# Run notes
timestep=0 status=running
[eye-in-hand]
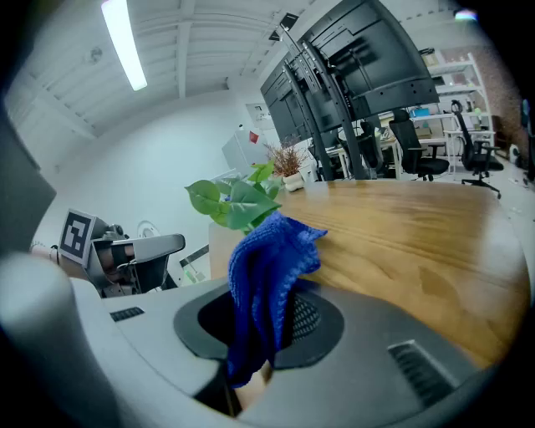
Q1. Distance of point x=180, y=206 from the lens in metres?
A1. 1.82

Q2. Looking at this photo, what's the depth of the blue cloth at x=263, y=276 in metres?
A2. 0.09

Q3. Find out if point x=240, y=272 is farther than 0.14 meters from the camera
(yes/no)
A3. No

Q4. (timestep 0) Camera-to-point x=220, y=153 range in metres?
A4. 1.96

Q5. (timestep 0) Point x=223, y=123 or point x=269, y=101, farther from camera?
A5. point x=223, y=123

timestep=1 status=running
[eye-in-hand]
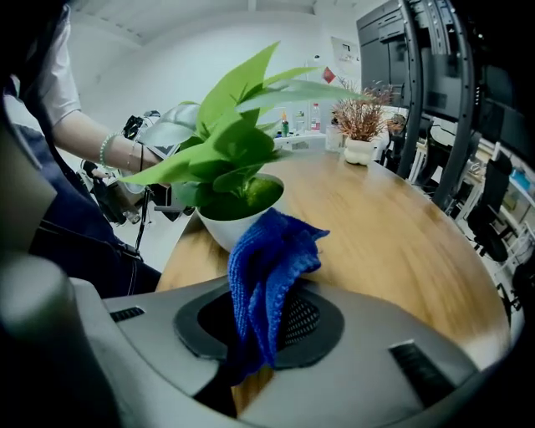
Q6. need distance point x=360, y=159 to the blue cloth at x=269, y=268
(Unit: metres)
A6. 0.47

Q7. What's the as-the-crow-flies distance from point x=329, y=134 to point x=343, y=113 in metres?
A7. 0.15

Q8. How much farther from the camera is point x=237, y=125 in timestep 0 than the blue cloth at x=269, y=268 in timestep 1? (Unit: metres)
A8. 1.90

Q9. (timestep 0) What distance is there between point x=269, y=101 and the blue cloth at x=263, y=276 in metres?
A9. 1.44

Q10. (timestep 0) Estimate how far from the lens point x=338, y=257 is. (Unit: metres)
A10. 0.19

